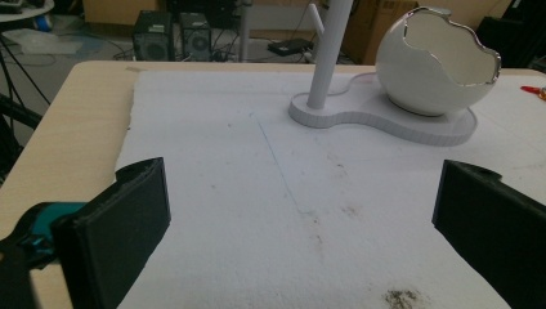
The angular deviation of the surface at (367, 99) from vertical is 89°.
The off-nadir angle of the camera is 51°.
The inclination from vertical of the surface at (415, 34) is 13°.
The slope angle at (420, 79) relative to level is 84°.
